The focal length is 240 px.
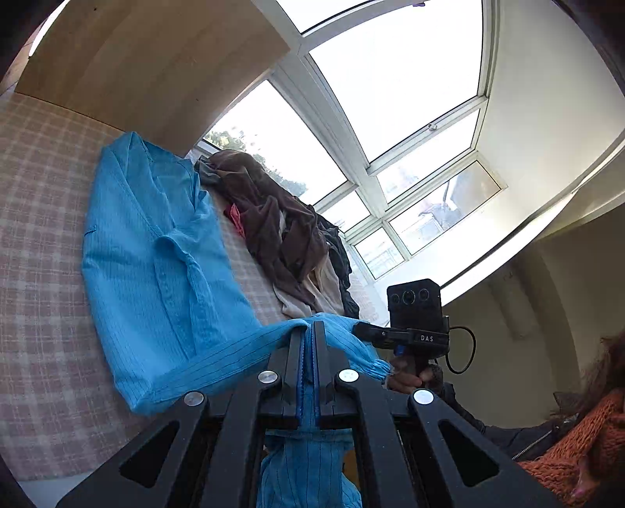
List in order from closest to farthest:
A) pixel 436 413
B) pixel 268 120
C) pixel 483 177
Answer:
pixel 436 413 < pixel 268 120 < pixel 483 177

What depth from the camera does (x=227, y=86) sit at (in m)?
0.430

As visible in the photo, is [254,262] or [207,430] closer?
[207,430]

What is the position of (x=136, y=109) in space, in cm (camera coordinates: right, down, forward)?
(-37.6, -34.0, 33.9)

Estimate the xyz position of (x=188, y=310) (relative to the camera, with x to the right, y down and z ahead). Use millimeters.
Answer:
(-155, 58, 278)

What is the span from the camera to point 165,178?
37.4cm

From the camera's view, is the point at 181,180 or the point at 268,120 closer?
the point at 181,180

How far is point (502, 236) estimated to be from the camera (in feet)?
4.822

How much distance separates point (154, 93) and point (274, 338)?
560 millimetres

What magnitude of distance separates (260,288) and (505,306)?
8.067 feet

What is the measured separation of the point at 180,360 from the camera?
234 mm

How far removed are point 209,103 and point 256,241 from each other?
0.370 meters

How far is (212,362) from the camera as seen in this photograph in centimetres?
13.0

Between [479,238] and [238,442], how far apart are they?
2.166 metres

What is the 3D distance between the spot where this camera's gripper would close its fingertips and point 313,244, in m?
0.538

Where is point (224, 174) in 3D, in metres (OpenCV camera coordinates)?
(-0.223, -0.241, 0.579)

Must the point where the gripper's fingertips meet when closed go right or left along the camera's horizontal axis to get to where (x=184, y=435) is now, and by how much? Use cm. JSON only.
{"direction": "left", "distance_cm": 3.6}

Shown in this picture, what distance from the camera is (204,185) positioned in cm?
55.1

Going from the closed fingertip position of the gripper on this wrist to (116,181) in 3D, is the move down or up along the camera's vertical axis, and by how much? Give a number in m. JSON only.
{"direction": "up", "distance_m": 0.159}

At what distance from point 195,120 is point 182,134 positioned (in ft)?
0.151

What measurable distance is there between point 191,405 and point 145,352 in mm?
192

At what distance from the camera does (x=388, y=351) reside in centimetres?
41.7

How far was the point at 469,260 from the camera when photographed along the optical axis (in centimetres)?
165.9

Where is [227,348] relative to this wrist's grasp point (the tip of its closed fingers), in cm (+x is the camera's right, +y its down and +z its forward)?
(-4.8, 1.4, 0.0)

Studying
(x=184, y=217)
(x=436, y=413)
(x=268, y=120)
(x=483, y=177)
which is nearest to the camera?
(x=436, y=413)

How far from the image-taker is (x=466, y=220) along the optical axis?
5.852 ft

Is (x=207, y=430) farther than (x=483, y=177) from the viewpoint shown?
No
